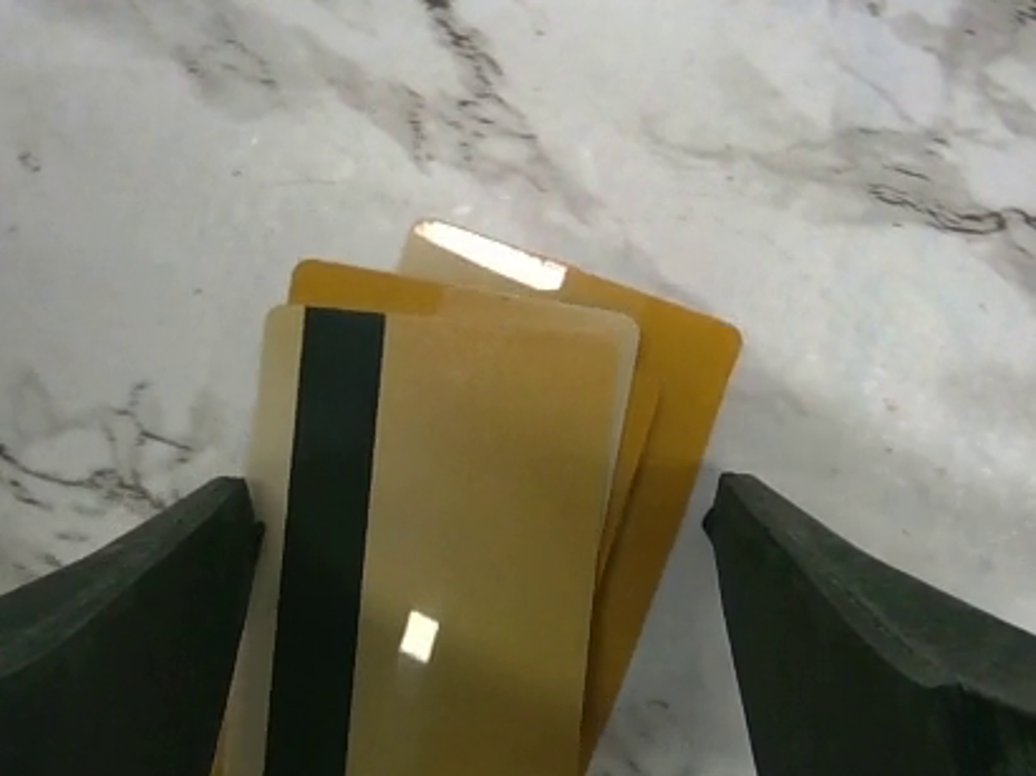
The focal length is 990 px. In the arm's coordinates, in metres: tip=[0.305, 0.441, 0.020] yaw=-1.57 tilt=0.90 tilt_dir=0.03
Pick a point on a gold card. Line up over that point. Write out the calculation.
Gold card: pixel (432, 454)
Where the gripper would land: (485, 503)
Error right in the image ~ -0.007 m
Error up in the image ~ 0.008 m
Image right, in the arm's axes = (cos(yaw), sin(yaw)) = (cos(-1.57), sin(-1.57)) = (0.001, -1.000)
Image up, in the arm's axes = (-sin(yaw), cos(yaw)) = (1.000, 0.001)
Move = error right * image right + error up * image up = -0.007 * (0.001, -1.000) + 0.008 * (1.000, 0.001) = (0.008, 0.007) m
Goal = tip + move = (0.305, 0.441) + (0.008, 0.007) = (0.313, 0.448) m
Length of the move = sqrt(0.008**2 + 0.007**2) = 0.011 m
Lined up already (within 0.02 m)? 0.011 < 0.02, so yes
